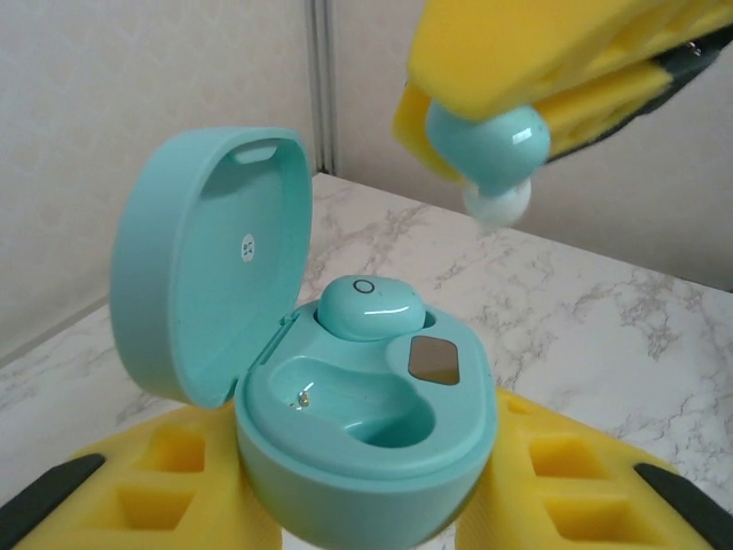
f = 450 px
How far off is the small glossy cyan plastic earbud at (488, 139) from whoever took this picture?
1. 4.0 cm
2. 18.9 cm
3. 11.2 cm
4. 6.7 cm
4
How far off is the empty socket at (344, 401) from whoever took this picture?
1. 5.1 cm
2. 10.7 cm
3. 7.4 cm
3
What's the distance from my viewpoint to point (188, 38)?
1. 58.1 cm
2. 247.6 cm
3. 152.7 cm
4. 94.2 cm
1
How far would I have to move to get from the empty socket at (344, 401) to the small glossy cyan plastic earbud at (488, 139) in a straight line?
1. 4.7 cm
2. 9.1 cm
1
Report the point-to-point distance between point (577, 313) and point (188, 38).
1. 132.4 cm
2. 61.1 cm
2
